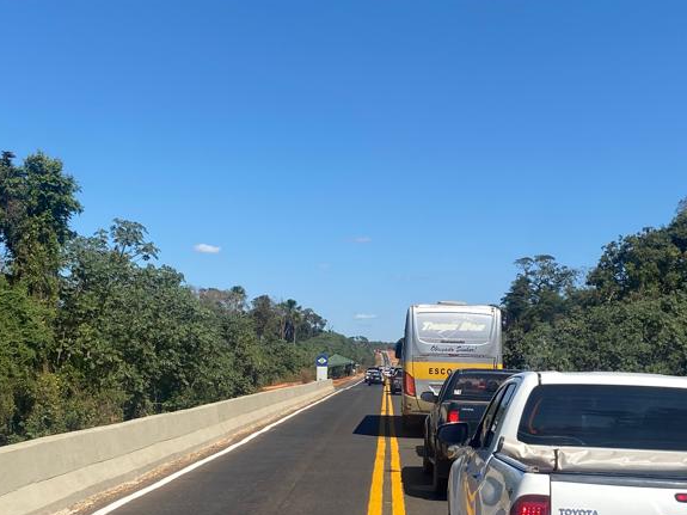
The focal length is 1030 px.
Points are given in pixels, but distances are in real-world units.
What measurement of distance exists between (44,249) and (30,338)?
5.19m

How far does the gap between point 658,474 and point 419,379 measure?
21.0 m

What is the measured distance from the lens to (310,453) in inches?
873

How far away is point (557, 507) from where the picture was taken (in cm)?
431

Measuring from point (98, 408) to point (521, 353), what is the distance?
115 ft

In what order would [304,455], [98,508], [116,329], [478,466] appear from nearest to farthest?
[478,466] < [98,508] < [304,455] < [116,329]

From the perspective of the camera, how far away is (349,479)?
55.2 feet

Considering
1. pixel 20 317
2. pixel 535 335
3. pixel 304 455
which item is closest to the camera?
pixel 304 455

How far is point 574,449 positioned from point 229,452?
17.4m

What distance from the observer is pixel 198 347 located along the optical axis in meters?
45.6

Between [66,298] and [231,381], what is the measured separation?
54.2 feet

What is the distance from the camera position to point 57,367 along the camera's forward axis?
3690cm

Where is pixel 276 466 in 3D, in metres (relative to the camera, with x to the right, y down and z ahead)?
(-1.25, 3.95, 19.19)

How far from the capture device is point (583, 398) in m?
6.35

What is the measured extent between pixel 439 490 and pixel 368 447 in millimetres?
8896

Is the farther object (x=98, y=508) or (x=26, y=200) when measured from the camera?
(x=26, y=200)

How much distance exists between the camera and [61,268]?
39.0m

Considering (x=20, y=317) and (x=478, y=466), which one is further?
(x=20, y=317)

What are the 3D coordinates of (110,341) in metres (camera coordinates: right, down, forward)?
(-8.74, 3.19, 38.92)

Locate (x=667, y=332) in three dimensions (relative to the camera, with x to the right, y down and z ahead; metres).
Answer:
(15.73, 3.67, 49.00)

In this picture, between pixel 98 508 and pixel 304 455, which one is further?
pixel 304 455

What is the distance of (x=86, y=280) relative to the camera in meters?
40.1

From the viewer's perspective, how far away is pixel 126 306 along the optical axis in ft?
134
